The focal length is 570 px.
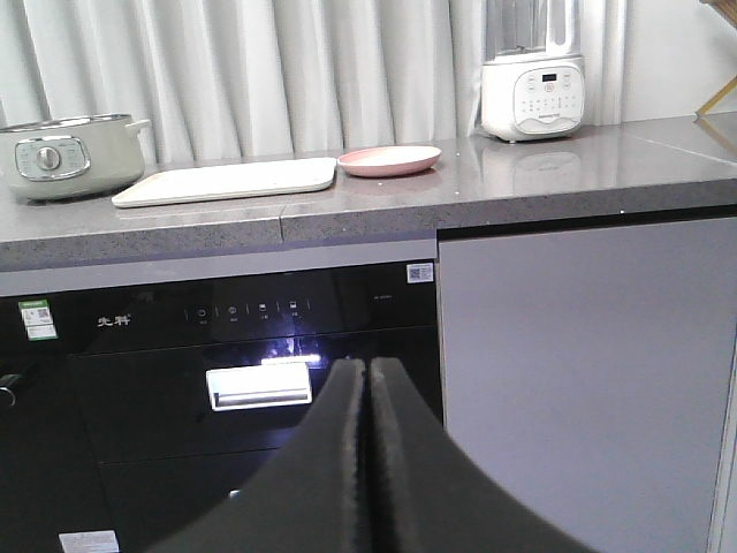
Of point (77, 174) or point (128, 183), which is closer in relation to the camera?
point (77, 174)

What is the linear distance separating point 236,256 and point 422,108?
0.746m

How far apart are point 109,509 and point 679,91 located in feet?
5.000

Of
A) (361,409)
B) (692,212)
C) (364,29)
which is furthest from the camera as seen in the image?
(364,29)

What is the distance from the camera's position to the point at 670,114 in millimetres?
1411

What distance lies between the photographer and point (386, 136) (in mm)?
1427

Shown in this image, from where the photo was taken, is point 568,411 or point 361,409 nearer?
point 361,409

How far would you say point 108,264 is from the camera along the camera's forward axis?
2.820 feet

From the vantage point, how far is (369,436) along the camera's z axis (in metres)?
0.105

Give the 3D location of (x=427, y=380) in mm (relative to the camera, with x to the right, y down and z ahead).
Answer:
(98, 201, 940)

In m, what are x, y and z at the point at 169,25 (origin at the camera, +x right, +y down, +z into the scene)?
(-0.465, -0.548, 1.355)

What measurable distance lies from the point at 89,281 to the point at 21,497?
1.454ft

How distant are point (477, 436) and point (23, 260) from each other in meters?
0.762

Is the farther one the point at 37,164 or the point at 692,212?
the point at 37,164

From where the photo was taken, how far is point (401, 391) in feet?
0.331

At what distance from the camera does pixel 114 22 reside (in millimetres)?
1351

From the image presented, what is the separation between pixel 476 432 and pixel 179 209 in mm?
617

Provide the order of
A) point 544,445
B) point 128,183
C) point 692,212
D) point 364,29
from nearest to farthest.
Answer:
point 692,212
point 544,445
point 128,183
point 364,29

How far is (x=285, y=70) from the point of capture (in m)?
1.383

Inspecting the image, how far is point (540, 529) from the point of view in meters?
0.064

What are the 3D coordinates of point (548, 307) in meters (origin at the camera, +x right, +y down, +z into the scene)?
(0.280, 0.075, 0.890)

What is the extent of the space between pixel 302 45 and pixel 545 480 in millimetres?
1075

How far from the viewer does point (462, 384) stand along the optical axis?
93.8cm

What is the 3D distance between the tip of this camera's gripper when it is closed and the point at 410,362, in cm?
82.3

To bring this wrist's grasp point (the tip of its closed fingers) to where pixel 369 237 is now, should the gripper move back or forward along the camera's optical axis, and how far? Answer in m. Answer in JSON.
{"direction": "forward", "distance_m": 0.731}

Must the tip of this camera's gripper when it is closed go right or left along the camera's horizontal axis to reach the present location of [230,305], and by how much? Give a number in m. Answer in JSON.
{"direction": "left", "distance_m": 0.213}

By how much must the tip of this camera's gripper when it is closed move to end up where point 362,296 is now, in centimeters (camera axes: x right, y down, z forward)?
(-0.9, 2.9, 76.8)
